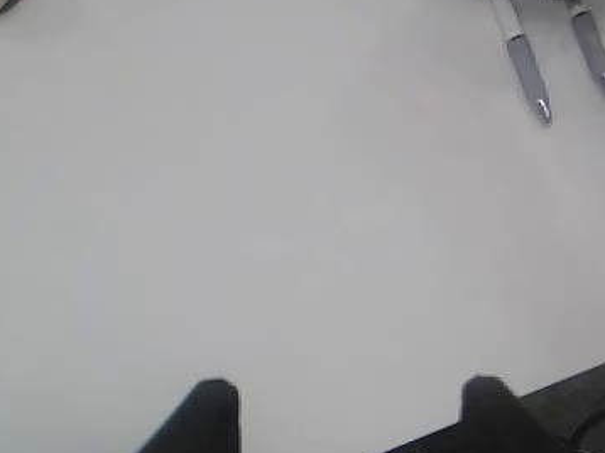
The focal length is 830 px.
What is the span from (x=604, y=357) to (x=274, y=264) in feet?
0.604

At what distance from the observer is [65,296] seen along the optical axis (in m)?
0.407

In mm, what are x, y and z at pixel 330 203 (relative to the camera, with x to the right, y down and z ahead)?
(15, -12, 438)

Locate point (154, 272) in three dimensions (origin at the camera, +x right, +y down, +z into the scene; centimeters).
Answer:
(-7.3, 2.3, 41.6)

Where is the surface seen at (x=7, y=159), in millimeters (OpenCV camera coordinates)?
(-145, -33, 418)

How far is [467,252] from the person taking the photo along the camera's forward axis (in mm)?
444

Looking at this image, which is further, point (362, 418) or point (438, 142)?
point (438, 142)

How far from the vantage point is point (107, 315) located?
0.408m

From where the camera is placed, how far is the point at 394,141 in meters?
0.452

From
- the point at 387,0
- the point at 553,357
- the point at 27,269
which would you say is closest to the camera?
the point at 27,269

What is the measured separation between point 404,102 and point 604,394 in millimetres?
989

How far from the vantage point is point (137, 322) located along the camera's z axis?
0.410 meters

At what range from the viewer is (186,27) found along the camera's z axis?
44.8 cm

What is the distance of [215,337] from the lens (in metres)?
0.414

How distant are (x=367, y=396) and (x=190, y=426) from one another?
0.326 metres

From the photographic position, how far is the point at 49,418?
39.4 centimetres

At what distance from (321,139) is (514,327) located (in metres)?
0.143

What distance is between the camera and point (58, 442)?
392 millimetres

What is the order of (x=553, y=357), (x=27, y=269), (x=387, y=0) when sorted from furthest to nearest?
(x=387, y=0) > (x=553, y=357) > (x=27, y=269)

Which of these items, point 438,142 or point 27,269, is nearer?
point 27,269

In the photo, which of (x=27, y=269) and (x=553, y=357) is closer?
(x=27, y=269)

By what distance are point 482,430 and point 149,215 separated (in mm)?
337

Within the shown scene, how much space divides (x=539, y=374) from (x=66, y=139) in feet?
0.894
